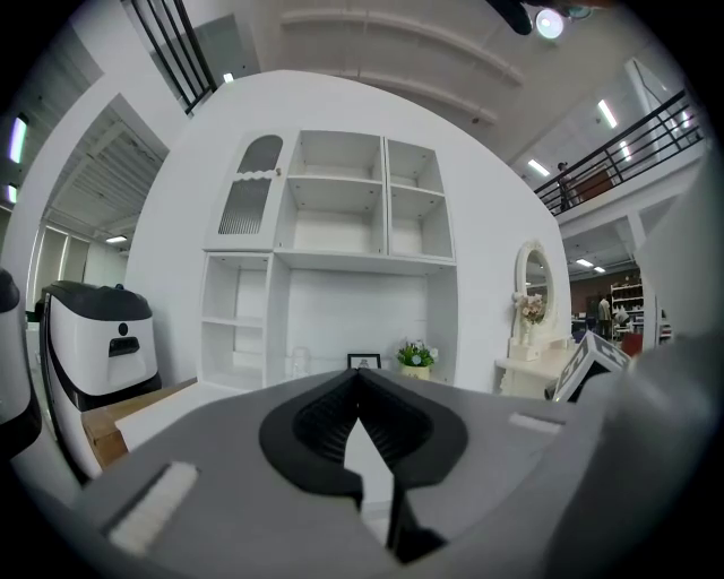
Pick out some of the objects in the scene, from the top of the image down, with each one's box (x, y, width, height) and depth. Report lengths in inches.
- white shelf cabinet: [199, 130, 259, 261]; 32.5 in
- potted flower plant: [397, 340, 42, 40]; 24.1 in
- clear glass jar: [292, 347, 19, 32]; 25.5 in
- flower vase: [402, 365, 28, 15]; 25.0 in

